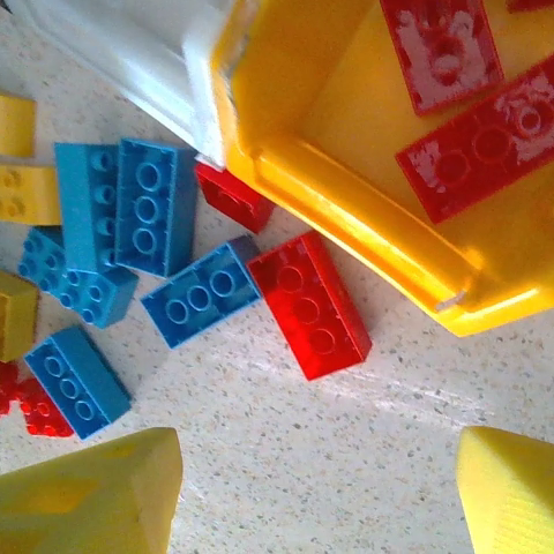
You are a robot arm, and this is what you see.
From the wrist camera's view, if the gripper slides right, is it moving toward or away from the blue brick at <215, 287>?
away from
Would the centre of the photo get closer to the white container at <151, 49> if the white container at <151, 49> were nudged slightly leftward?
no
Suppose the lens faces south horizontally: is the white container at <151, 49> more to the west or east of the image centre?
east
